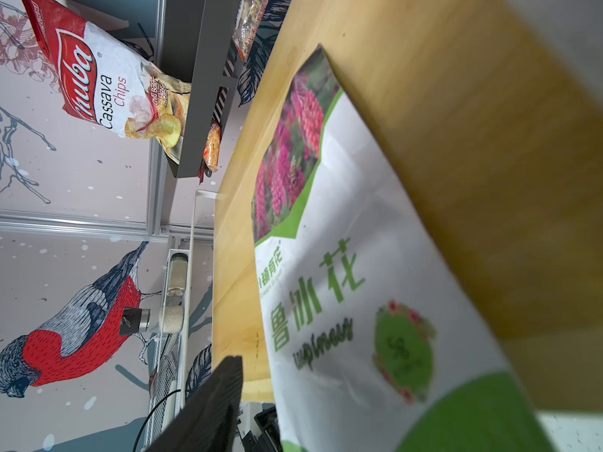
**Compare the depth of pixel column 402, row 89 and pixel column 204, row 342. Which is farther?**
pixel column 204, row 342

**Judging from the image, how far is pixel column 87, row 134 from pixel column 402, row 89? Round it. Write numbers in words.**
sixty-nine centimetres

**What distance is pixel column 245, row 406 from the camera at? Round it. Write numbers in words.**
thirty-seven centimetres

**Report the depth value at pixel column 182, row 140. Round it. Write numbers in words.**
thirty-nine centimetres

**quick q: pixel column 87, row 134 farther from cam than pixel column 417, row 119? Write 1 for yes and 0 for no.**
1

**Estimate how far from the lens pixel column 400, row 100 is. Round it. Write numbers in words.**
seven centimetres

